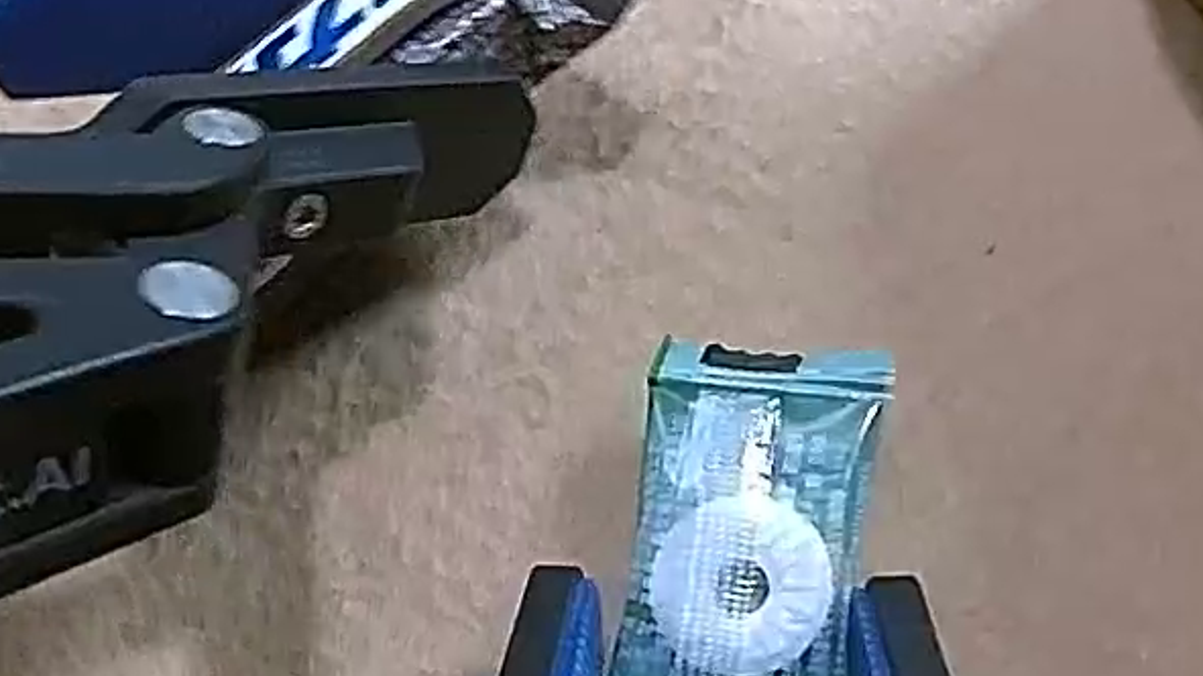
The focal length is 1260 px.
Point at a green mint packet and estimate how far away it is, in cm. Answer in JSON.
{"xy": [727, 674], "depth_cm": 11.9}
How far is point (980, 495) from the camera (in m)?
0.136
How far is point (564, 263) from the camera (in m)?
0.153
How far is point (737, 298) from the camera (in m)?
0.150
